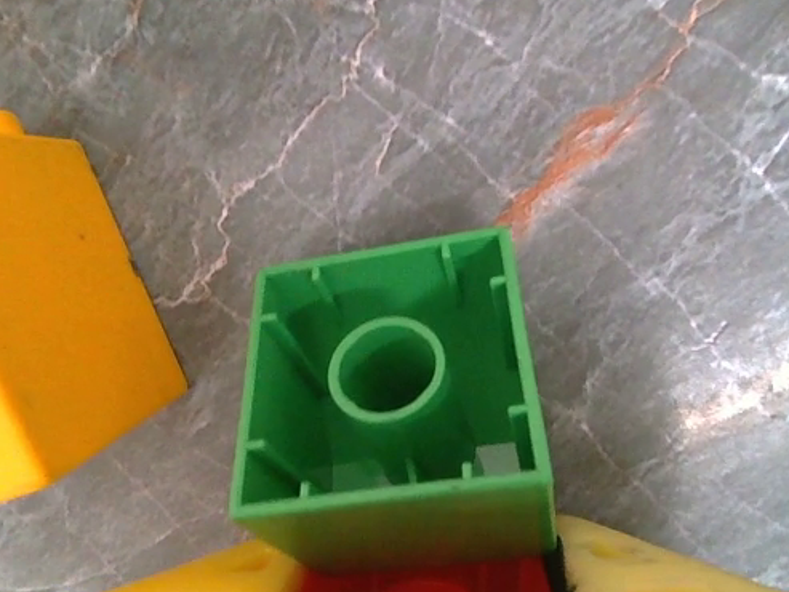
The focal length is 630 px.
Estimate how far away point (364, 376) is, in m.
0.08
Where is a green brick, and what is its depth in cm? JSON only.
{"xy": [391, 447], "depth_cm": 7.1}
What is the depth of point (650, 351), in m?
0.09
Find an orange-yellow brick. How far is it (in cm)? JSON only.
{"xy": [48, 357], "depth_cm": 7.0}
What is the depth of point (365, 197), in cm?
8.5
